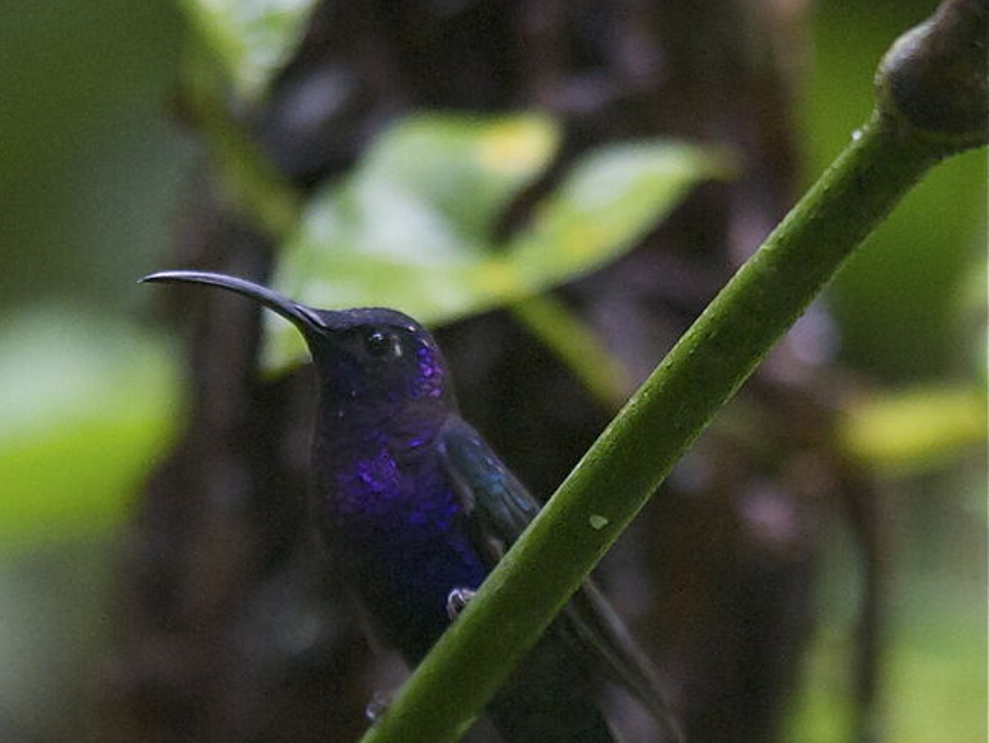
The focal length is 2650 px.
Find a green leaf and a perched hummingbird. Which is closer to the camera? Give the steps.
Green leaf: at (461, 211), depth ≈ 52.4 cm
Perched hummingbird: at (444, 552), depth ≈ 41.8 cm
Compare the depths: 41.8 < 52.4
Answer: perched hummingbird
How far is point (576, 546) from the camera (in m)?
0.319
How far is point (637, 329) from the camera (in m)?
0.589
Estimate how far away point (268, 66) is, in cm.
58.6
